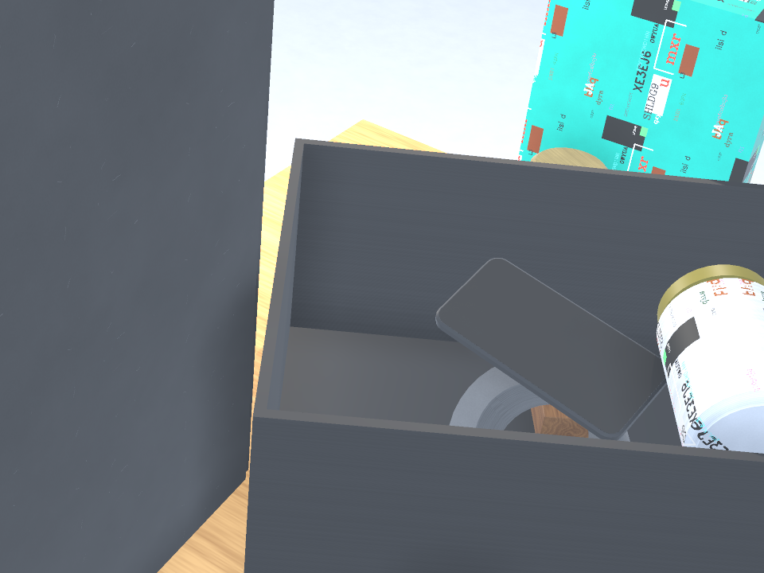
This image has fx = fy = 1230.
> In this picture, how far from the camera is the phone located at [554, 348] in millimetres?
798
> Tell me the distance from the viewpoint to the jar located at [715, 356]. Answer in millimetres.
702
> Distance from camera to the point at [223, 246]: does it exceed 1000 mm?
No.
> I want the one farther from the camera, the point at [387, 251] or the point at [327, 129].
point at [327, 129]
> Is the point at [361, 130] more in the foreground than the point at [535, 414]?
No.
